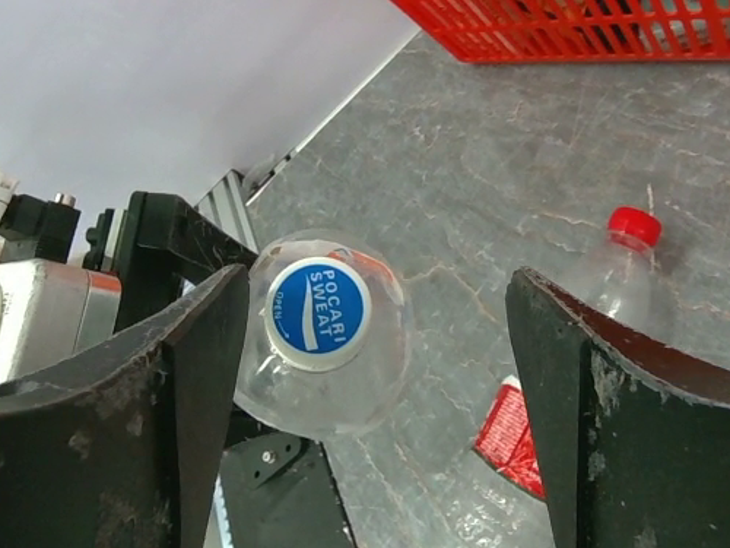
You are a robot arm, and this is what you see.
Query: Select the object farther from the gripper's fingertips: the bottle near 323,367 or the red cap near 628,221.
Result: The red cap.
Query: Can you tell me which way the gripper should slide sideways to line up with the white-blue label?
Result: Left.
Query: Where is the white-blue label vertically in the frame compared to the red cap near 628,221, up or down?
Result: Down.
Query: Destination is the red cap near 628,221. Moving the white-blue label there: closer to the camera or farther from the camera?
Result: Farther.
